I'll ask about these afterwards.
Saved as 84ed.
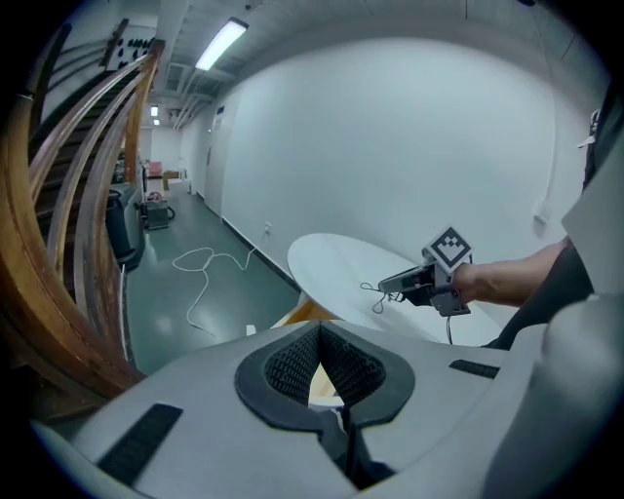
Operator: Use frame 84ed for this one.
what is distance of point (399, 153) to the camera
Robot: 648 millimetres.
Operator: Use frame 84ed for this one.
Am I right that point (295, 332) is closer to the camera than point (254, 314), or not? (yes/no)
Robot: Yes.
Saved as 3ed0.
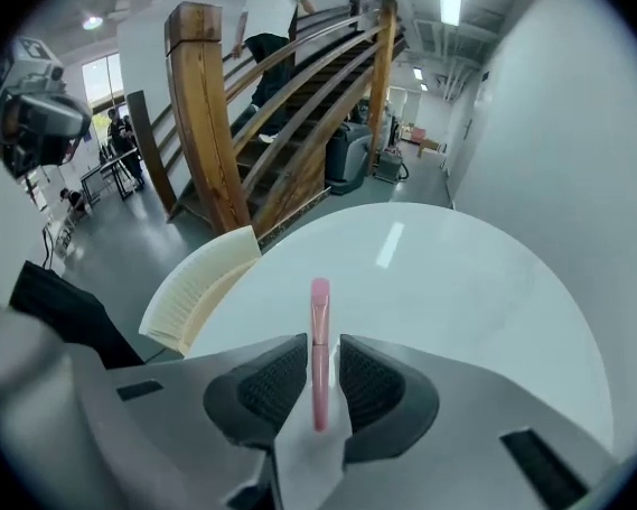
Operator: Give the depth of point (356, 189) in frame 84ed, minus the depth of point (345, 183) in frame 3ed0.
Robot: -892 millimetres.
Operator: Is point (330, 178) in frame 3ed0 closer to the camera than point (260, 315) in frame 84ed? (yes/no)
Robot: No.
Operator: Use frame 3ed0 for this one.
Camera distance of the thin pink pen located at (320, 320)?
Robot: 132 millimetres.
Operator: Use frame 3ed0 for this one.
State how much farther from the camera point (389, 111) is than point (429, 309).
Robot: 1744 millimetres.
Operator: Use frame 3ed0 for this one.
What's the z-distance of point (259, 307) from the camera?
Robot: 132 millimetres.
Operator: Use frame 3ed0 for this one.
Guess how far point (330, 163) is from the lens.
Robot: 1561 millimetres.
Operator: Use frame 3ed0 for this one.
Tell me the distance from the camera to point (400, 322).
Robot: 122 millimetres.
